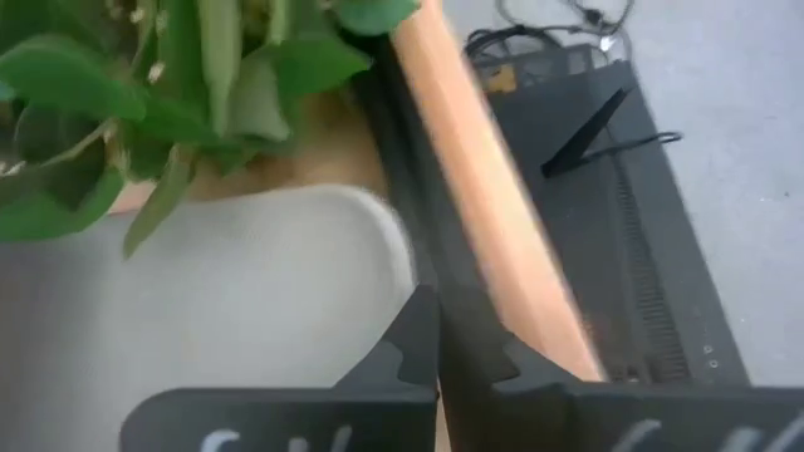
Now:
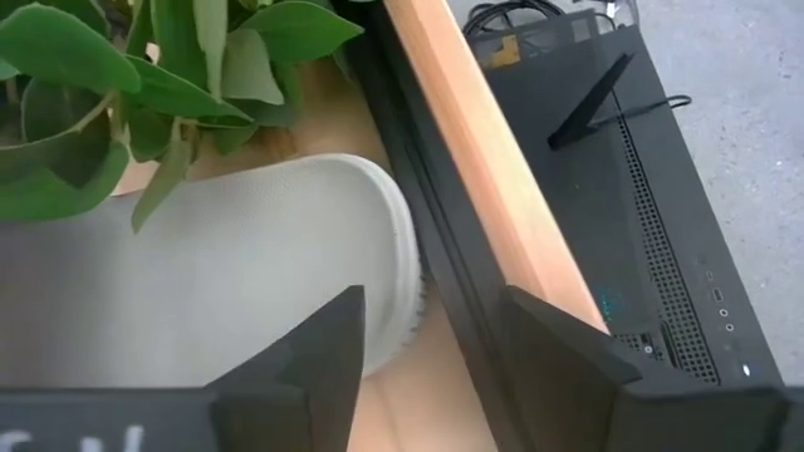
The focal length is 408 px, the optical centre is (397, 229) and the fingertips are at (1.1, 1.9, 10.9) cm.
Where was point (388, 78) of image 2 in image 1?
[391, 105]
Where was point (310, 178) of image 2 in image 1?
[308, 208]
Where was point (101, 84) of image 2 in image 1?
[103, 111]
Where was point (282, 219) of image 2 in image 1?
[275, 247]
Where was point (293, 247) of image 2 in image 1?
[285, 277]
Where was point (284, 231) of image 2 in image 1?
[277, 260]
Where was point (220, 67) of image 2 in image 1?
[226, 101]
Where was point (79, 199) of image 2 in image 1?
[72, 220]
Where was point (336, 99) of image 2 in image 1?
[338, 128]
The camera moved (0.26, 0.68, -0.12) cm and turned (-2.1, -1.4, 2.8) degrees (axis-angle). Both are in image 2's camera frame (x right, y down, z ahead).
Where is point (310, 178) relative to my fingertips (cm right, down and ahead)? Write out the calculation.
Same point in image 1: (308, 208)
Lens distortion: small
Corrected for the turn = (308, 208) rotated by (2.1, 1.4, -2.8) degrees = (317, 197)
Shift in y = 197 - 178 = 19 px
Pixels from centre = 197 - 229 = -32 px
Depth = (focal length × move down - pixels from centre × move ahead) / shift = (408 × 0.68 - (-32) × (-0.12)) / 19 = (277.44 - 3.84) / 19 = 273.6 / 19 = 14.4 cm
Right of the camera = (x - centre x) × depth / focal length = (310 - 397) × 14.4 / 408 = -3.1 cm
Down from the camera = (y - centre y) × depth / focal length = (178 - 229) × 14.4 / 408 = -1.8 cm
Offset = (right, down, depth) - fingertips = (-3.1, -1.8, 14.4) - (1.1, 1.9, 10.9) = (-4.2, -3.7, 3.5) cm
Is that point where the fingertips would close? no
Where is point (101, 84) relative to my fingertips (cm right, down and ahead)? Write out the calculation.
Same point in image 1: (103, 111)
Lens distortion: small
Corrected for the turn = (103, 111) rotated by (2.1, 1.4, -2.8) degrees = (109, 111)
Shift in y = 111 - 84 = 27 px
Pixels from centre = 111 - 229 = -118 px
Depth = (focal length × move down - pixels from centre × move ahead) / shift = (408 × 0.68 - (-118) × (-0.12)) / 27 = (277.44 - 14.16) / 27 = 263.28 / 27 = 9.8 cm
Right of the camera = (x - centre x) × depth / focal length = (101 - 397) × 9.8 / 408 = -7.1 cm
Down from the camera = (y - centre y) × depth / focal length = (84 - 229) × 9.8 / 408 = -3.5 cm
Offset = (right, down, depth) - fingertips = (-7.1, -3.5, 9.8) - (1.1, 1.9, 10.9) = (-8.2, -5.4, -1.1) cm
Is that point where the fingertips would close? no
